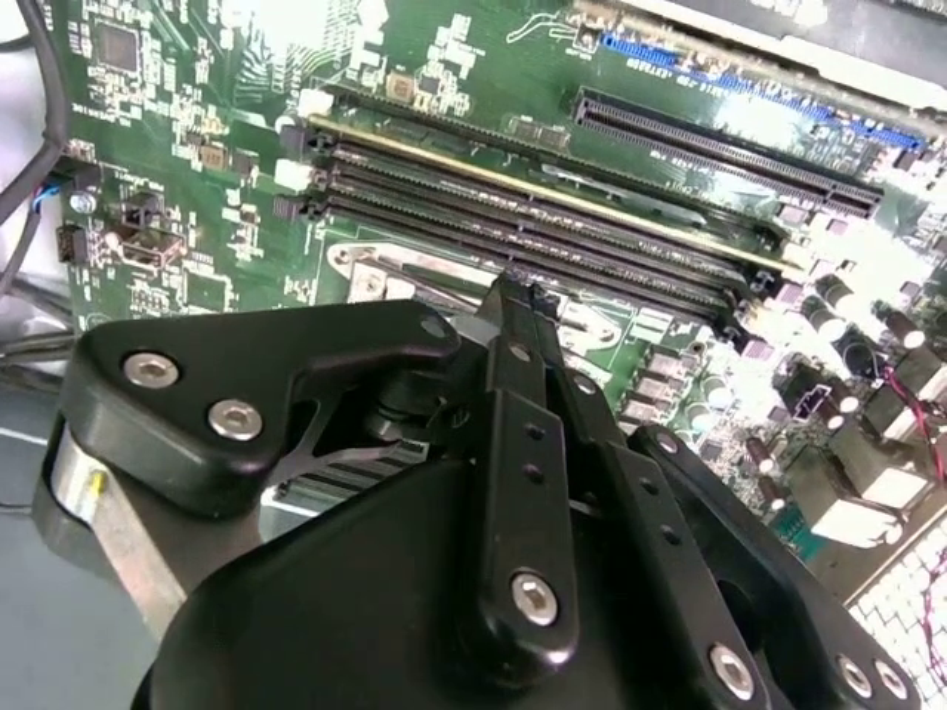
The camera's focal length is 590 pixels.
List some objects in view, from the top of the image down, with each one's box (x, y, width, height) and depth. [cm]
- black cable: [0, 0, 70, 223], 16.4 cm
- green motherboard: [47, 0, 900, 513], 16.6 cm
- black cable: [9, 278, 64, 49], 23.2 cm
- black cable: [0, 331, 75, 25], 23.8 cm
- black cable: [0, 346, 73, 21], 24.1 cm
- black cable: [0, 365, 62, 30], 25.8 cm
- red wire: [883, 367, 64, 117], 17.5 cm

